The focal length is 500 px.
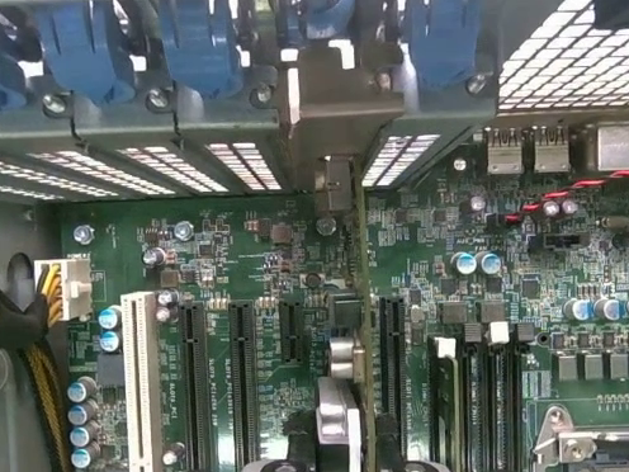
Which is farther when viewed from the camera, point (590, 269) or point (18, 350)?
point (590, 269)

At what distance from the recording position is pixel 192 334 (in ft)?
0.66

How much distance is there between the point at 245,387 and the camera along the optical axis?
0.20 meters

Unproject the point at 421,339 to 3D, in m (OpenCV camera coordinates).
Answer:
(0.044, 0.043, 0.203)

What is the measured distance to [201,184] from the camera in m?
0.17

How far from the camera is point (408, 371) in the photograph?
0.20 metres

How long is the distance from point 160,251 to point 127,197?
0.03 metres

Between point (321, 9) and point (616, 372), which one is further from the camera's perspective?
point (616, 372)

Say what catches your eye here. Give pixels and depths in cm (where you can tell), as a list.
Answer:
- gpu (341, 420)
- blue latches (201, 45): 8.4 cm
- green motherboard (265, 249): 20.6 cm

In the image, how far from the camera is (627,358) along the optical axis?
7.65 inches

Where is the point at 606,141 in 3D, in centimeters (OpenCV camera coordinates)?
(10.4, -3.3, 17.8)

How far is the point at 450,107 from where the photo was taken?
98 millimetres

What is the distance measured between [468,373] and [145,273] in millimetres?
139

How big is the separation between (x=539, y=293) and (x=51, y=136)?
0.604 ft

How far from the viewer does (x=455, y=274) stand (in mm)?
205

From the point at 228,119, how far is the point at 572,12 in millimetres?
71

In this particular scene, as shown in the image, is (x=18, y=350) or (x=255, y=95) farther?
(x=18, y=350)

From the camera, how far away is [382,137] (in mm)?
112
